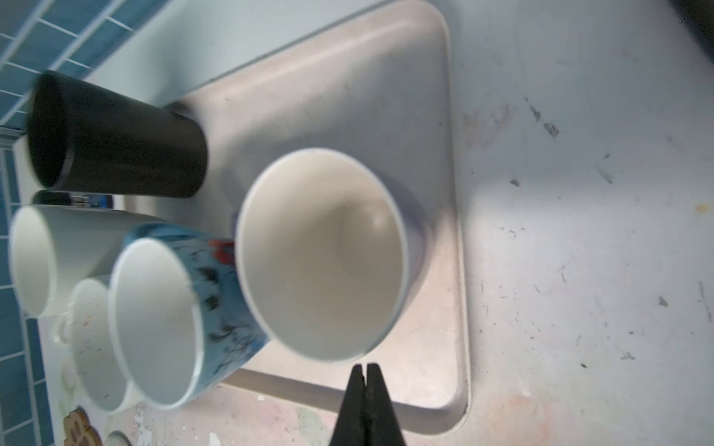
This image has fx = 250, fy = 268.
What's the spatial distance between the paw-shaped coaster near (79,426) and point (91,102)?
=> 53.1 centimetres
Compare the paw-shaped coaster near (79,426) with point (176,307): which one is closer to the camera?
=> Point (176,307)
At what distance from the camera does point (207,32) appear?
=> 25.3 centimetres
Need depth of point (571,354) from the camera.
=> 14.5 centimetres
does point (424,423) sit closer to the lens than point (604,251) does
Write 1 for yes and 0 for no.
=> 0
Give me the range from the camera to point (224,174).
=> 24.9 centimetres
